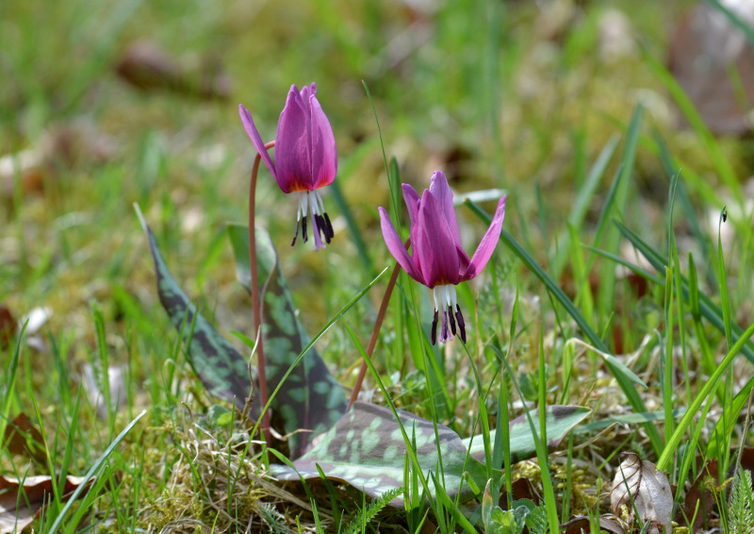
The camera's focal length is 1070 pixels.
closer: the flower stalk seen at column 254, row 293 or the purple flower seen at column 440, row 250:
purple flower
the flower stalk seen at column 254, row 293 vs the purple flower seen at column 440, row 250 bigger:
flower stalk
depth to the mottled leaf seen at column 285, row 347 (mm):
390
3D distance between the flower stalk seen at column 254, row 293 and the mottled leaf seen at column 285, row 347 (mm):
26
